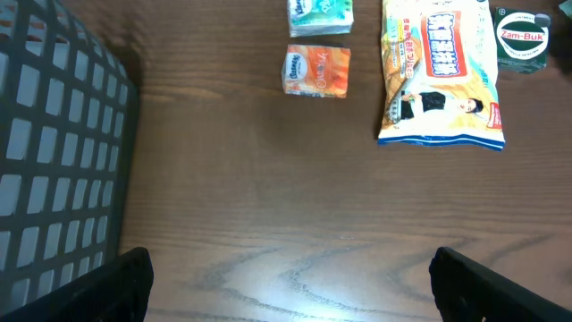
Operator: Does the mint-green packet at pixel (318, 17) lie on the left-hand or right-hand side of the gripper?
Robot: The mint-green packet at pixel (318, 17)? right.
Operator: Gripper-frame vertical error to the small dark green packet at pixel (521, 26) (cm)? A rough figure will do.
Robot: The gripper should go 7 centimetres up.
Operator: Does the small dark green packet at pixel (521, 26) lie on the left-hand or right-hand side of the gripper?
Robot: The small dark green packet at pixel (521, 26)? right.
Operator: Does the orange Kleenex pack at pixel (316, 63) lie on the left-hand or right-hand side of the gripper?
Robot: The orange Kleenex pack at pixel (316, 63)? right.
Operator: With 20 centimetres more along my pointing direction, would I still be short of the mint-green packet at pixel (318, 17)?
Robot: Yes.
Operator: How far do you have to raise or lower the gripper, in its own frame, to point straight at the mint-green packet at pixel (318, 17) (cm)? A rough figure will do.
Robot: You'd move 7 centimetres up.
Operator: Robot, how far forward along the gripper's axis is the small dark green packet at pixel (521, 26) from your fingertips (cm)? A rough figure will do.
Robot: That'd be 29 centimetres.
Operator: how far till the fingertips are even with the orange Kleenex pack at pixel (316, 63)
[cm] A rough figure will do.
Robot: About 27 centimetres.
